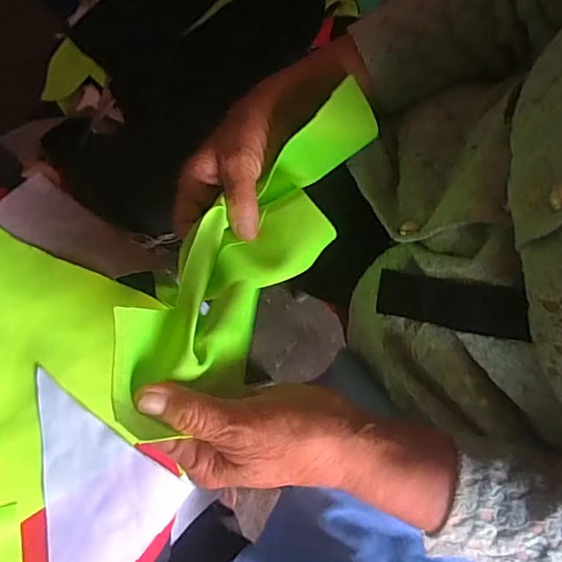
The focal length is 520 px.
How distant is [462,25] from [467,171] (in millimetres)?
112

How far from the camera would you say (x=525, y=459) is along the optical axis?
1.044ft

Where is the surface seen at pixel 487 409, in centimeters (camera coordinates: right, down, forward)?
(14.1, 8.8, 35.4)

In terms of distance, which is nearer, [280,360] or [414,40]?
[414,40]

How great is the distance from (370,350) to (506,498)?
163mm

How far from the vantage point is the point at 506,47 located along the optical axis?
0.366 m

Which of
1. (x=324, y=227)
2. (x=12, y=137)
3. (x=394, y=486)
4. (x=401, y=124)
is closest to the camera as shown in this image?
(x=394, y=486)

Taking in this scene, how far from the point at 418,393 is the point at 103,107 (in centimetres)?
64.3

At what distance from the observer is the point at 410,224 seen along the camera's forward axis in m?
0.361

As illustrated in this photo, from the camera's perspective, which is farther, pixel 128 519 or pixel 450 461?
pixel 128 519

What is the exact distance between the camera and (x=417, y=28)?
369 millimetres

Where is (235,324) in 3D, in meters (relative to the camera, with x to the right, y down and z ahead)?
(-0.026, 0.025, 0.296)

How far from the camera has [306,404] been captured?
284mm

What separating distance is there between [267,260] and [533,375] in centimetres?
18.4

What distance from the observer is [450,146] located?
0.378 m

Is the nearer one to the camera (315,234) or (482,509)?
(482,509)

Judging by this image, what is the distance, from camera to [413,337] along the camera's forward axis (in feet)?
1.229

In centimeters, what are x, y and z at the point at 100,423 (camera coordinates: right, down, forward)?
(-12.6, 9.9, 36.2)

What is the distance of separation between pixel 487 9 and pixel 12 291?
0.386m

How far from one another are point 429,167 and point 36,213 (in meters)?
0.293

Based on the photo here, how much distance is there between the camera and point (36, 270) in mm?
371

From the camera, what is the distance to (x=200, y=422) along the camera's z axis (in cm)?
26.1

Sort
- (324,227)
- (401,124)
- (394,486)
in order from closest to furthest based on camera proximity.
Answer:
(394,486)
(324,227)
(401,124)
